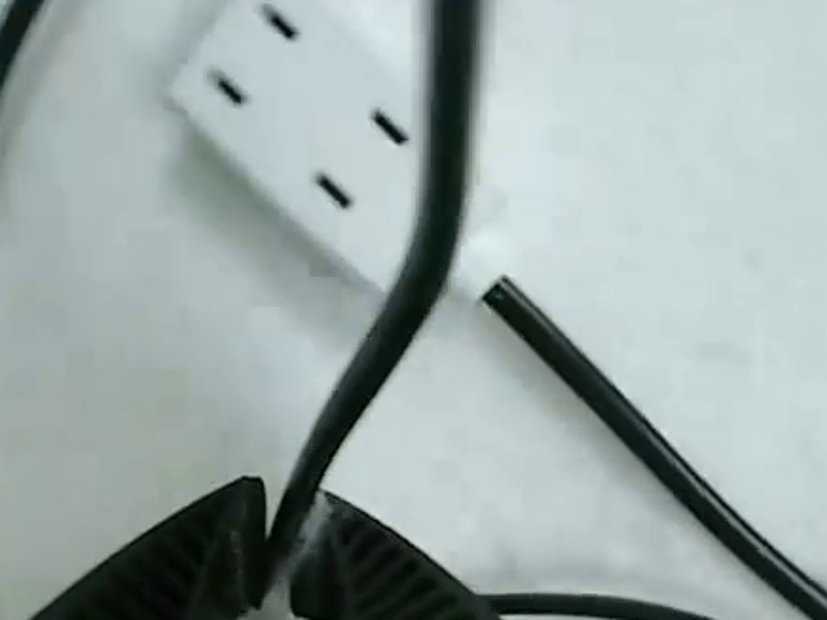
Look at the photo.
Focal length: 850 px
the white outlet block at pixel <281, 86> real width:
2.5 centimetres
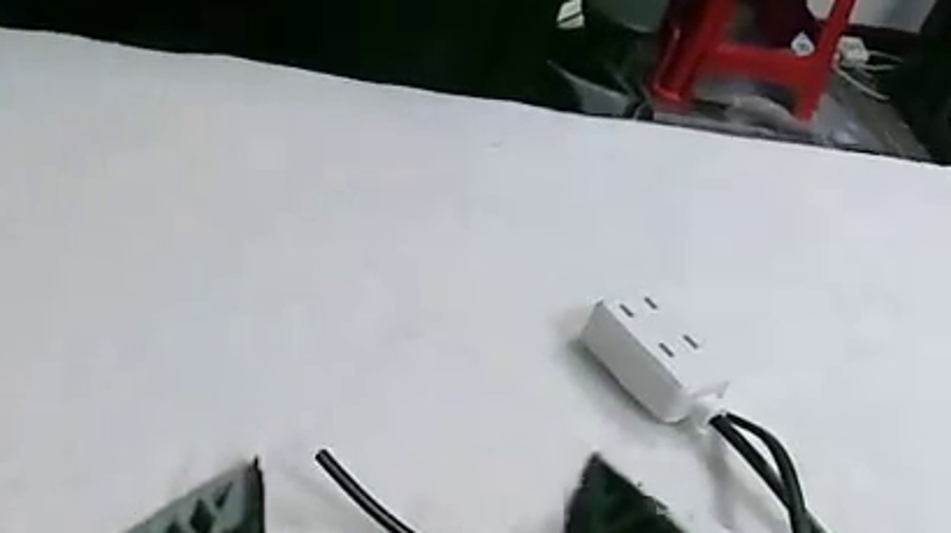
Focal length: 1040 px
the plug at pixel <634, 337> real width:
3.2 centimetres
